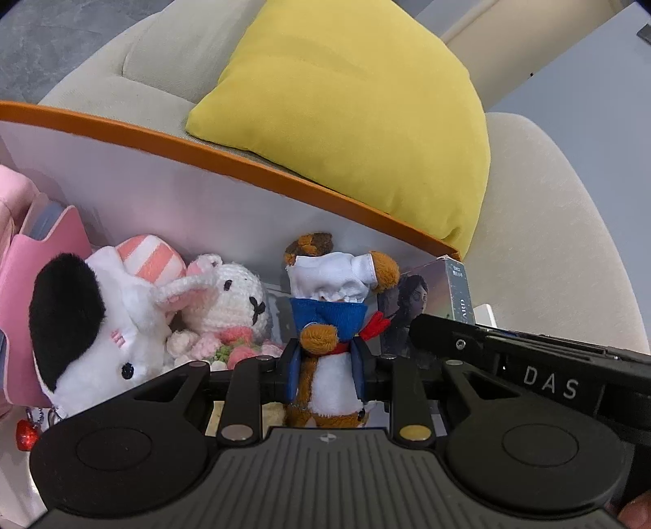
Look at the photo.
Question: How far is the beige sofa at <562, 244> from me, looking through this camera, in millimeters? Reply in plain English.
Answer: The range from the camera to the beige sofa at <562, 244> is 345 millimeters.

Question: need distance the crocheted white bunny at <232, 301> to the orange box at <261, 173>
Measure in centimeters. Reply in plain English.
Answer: The orange box at <261, 173> lies at a distance from the crocheted white bunny at <232, 301> of about 7.2 centimeters.

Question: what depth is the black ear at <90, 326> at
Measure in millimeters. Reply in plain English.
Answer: The distance between the lens and the black ear at <90, 326> is 96 millimeters.

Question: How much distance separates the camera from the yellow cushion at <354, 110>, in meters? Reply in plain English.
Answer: Relative to the camera, the yellow cushion at <354, 110> sits at a depth of 0.267 meters.

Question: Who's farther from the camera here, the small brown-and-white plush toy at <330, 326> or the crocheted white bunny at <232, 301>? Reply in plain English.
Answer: Looking at the small brown-and-white plush toy at <330, 326> and the crocheted white bunny at <232, 301>, the one further back is the crocheted white bunny.

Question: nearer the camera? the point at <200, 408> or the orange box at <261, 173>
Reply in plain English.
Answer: The point at <200, 408> and the orange box at <261, 173> differ in depth, and the closer of them is the point at <200, 408>.

